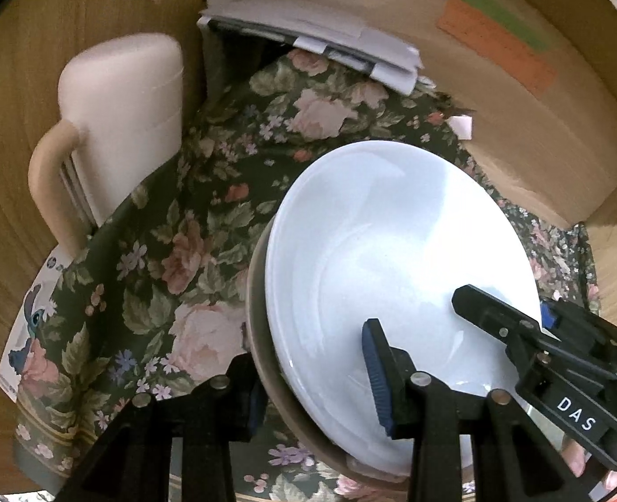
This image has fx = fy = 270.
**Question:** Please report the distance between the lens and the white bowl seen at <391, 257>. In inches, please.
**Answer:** That's 5.6 in.

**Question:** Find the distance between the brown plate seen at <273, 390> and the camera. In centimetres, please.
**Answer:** The brown plate seen at <273, 390> sits about 7.3 cm away.

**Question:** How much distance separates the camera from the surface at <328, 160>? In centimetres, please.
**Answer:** Around 10.3 cm.

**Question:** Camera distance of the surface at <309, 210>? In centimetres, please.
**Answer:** The depth is 10.4 cm.

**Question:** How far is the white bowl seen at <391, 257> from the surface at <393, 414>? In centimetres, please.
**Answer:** Approximately 9.1 cm.

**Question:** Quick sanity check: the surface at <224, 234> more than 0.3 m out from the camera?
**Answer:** No.

